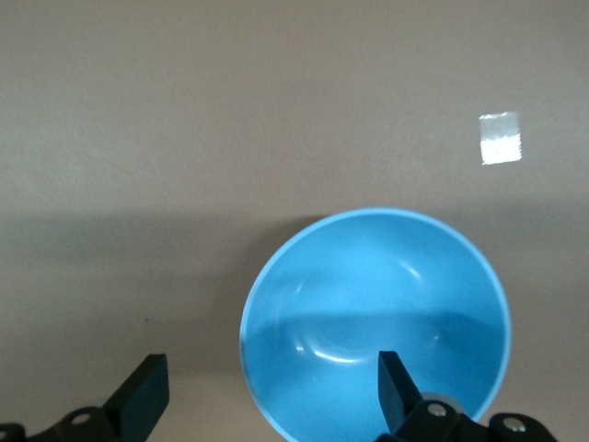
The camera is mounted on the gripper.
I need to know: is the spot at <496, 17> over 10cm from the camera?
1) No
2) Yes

2

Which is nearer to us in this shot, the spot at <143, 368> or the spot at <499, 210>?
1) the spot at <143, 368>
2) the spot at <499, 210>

1

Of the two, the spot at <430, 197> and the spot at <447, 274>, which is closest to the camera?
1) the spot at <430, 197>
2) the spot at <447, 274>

2

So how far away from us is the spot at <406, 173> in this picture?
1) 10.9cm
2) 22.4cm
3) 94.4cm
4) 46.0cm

2

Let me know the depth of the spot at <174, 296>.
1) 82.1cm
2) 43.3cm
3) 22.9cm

3

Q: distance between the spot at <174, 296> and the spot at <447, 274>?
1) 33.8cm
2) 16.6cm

2

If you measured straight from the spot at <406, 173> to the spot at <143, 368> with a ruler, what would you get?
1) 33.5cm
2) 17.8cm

2

